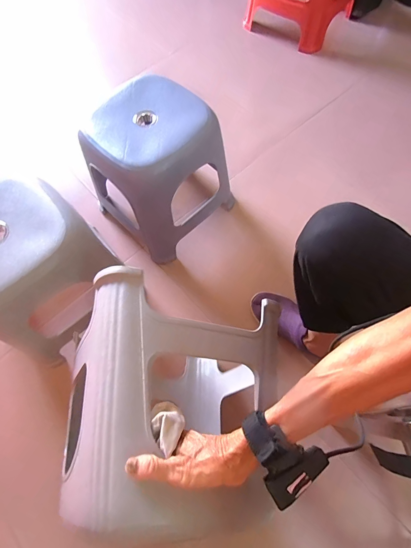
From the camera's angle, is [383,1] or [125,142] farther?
[383,1]

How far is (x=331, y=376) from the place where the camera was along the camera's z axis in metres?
0.287

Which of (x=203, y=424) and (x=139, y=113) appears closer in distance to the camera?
(x=203, y=424)

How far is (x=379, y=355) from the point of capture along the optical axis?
0.883 feet

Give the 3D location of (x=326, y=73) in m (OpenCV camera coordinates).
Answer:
(0.469, -0.777, 1.171)

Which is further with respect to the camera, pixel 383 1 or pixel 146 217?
pixel 383 1

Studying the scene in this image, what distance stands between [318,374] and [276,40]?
1.392 m

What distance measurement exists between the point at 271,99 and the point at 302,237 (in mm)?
1053

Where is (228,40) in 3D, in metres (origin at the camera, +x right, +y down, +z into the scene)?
(0.091, -0.936, 1.213)

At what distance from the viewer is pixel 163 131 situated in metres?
0.624

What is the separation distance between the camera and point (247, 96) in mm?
1202

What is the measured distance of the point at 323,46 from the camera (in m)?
1.187

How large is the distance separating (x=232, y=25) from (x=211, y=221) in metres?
0.917

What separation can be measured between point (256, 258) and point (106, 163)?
1.556ft

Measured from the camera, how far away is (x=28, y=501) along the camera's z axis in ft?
2.031

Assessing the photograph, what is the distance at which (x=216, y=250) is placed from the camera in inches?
34.05

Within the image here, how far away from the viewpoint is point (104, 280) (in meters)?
0.409

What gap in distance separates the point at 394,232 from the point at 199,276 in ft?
1.808

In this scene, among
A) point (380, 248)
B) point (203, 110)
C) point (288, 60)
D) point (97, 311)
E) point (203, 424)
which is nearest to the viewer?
point (380, 248)

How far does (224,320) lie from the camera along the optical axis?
78.7 cm

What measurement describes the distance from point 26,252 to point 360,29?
1.504 meters

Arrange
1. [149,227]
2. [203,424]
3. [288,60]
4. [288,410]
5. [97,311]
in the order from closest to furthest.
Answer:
[288,410]
[97,311]
[203,424]
[149,227]
[288,60]

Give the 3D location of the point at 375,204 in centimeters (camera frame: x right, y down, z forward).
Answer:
(57.8, -23.7, 102.5)
